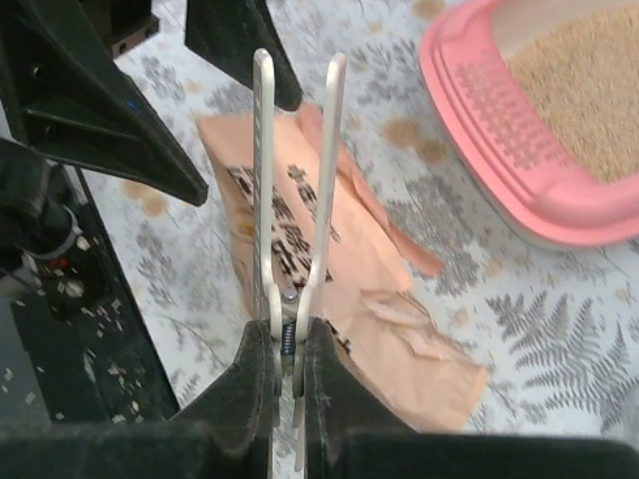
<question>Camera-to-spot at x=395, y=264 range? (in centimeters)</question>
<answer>38.7</answer>
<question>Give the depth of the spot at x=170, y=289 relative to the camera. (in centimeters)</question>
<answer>52.7</answer>
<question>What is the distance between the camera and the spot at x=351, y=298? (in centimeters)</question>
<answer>33.0</answer>
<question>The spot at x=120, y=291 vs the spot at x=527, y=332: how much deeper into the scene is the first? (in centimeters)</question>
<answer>8.0</answer>
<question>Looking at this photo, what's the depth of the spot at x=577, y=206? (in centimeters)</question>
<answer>39.5</answer>
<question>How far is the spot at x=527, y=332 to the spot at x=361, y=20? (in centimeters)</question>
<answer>41.9</answer>
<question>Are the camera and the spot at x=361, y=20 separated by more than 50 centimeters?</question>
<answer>yep</answer>
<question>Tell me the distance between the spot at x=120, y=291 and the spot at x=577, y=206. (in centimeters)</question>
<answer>43.9</answer>
